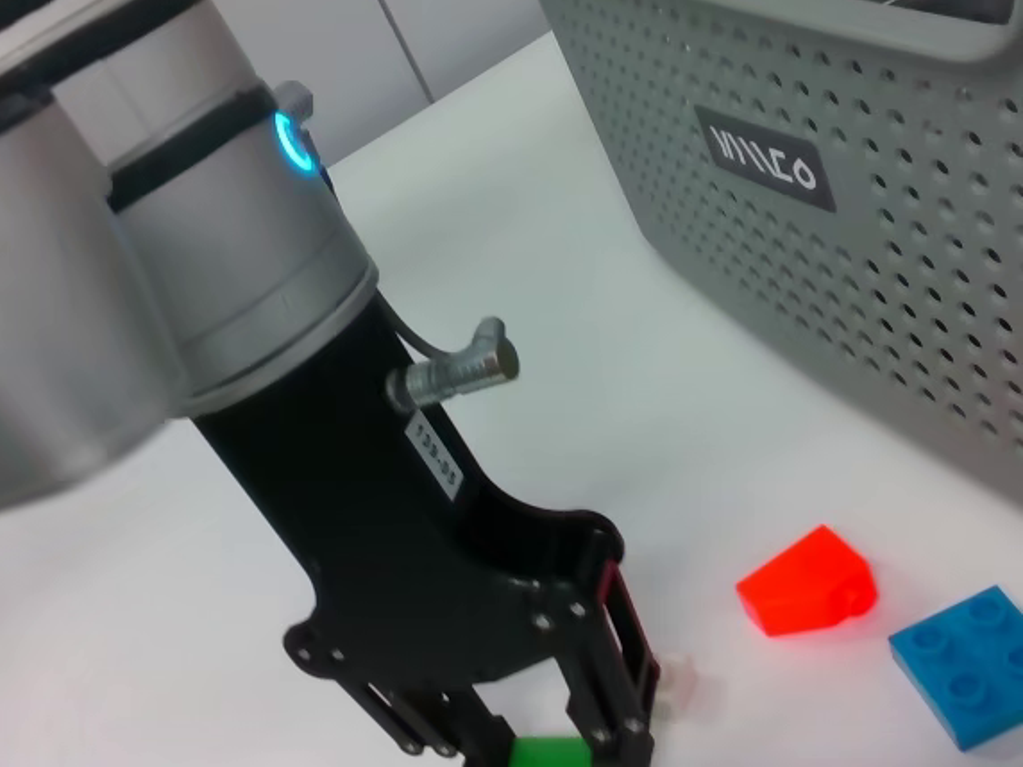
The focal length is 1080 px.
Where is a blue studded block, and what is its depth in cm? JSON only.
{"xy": [961, 662], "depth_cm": 26.5}
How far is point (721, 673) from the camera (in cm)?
30.2
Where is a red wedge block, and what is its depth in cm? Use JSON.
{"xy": [807, 580], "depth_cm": 29.4}
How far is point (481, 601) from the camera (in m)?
0.235
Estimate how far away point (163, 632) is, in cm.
41.7
